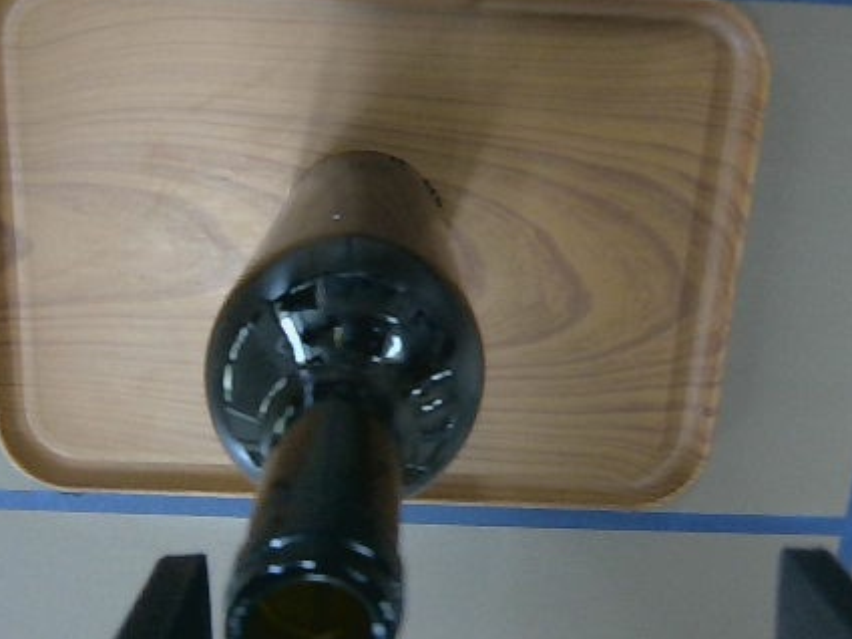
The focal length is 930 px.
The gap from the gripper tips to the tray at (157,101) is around 10.8 in.
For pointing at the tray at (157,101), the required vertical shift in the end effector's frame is up.
